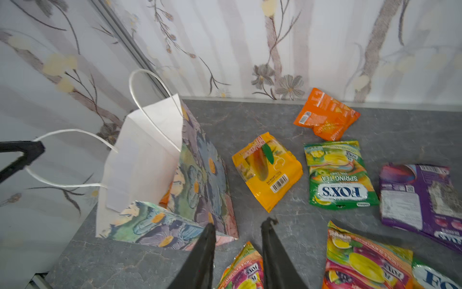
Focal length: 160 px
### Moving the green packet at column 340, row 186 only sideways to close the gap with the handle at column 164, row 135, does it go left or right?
left

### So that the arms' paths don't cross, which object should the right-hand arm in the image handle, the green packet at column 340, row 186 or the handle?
the green packet

